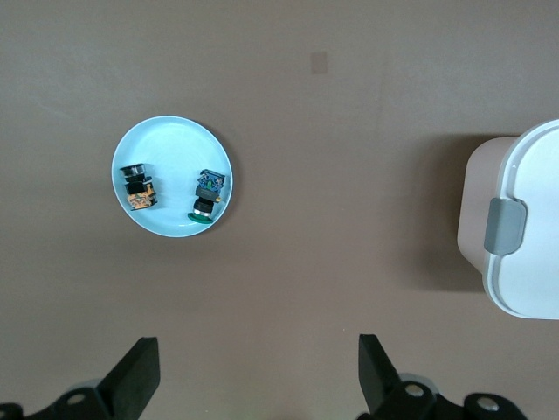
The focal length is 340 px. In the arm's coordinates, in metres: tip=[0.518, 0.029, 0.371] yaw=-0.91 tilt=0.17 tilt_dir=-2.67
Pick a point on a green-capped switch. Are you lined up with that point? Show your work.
Green-capped switch: at (208, 195)
Where the gripper would land: (283, 193)
Error right in the image ≈ -0.111 m
Error up in the image ≈ 0.004 m
Image right, in the arm's axes = (cos(yaw), sin(yaw)) = (cos(-0.91), sin(-0.91)) = (0.614, -0.790)
Image up, in the arm's axes = (-sin(yaw), cos(yaw)) = (0.790, 0.614)
Move = error right · image right + error up · image up = -0.111 · (0.614, -0.790) + 0.004 · (0.790, 0.614) = (-0.065, 0.090) m
New position = tip + move = (0.518, 0.029) + (-0.065, 0.090) = (0.453, 0.119) m
Length of the move = √((-0.065)² + 0.090²) = 0.111 m
Lined up (within 0.02 m)? 0.111 ≥ 0.02, so no
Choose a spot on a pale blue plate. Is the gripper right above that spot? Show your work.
Pale blue plate: at (174, 139)
Where the gripper would land: (283, 193)
Error right in the image ≈ -0.164 m
Error up in the image ≈ 0.086 m
Image right, in the arm's axes = (cos(yaw), sin(yaw)) = (cos(-0.91), sin(-0.91)) = (0.614, -0.790)
Image up, in the arm's axes = (-sin(yaw), cos(yaw)) = (0.790, 0.614)
Move = error right · image right + error up · image up = -0.164 · (0.614, -0.790) + 0.086 · (0.790, 0.614) = (-0.033, 0.182) m
New position = tip + move = (0.518, 0.029) + (-0.033, 0.182) = (0.485, 0.211) m
Length of the move = √((-0.033)² + 0.182²) = 0.185 m
Lined up (within 0.02 m)? 0.185 ≥ 0.02, so no
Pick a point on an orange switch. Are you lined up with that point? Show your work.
Orange switch: at (138, 186)
Where the gripper would land: (283, 193)
Error right in the image ≈ -0.214 m
Error up in the image ≈ 0.020 m
Image right, in the arm's axes = (cos(yaw), sin(yaw)) = (cos(-0.91), sin(-0.91)) = (0.614, -0.790)
Image up, in the arm's axes = (-sin(yaw), cos(yaw)) = (0.790, 0.614)
Move = error right · image right + error up · image up = -0.214 · (0.614, -0.790) + 0.020 · (0.790, 0.614) = (-0.116, 0.181) m
New position = tip + move = (0.518, 0.029) + (-0.116, 0.181) = (0.402, 0.210) m
Length of the move = √((-0.116)² + 0.181²) = 0.215 m
Lined up (within 0.02 m)? 0.215 ≥ 0.02, so no
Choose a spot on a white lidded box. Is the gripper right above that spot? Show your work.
White lidded box: at (523, 237)
Where the gripper would land: (283, 193)
Error right in the image ≈ 0.277 m
Error up in the image ≈ -0.025 m
Image right, in the arm's axes = (cos(yaw), sin(yaw)) = (cos(-0.91), sin(-0.91)) = (0.614, -0.790)
Image up, in the arm's axes = (-sin(yaw), cos(yaw)) = (0.790, 0.614)
Move = error right · image right + error up · image up = 0.277 · (0.614, -0.790) + (-0.025) · (0.790, 0.614) = (0.150, -0.234) m
New position = tip + move = (0.518, 0.029) + (0.150, -0.234) = (0.668, -0.205) m
Length of the move = √(0.150² + (-0.234)²) = 0.278 m
Lined up (within 0.02 m)? 0.278 ≥ 0.02, so no
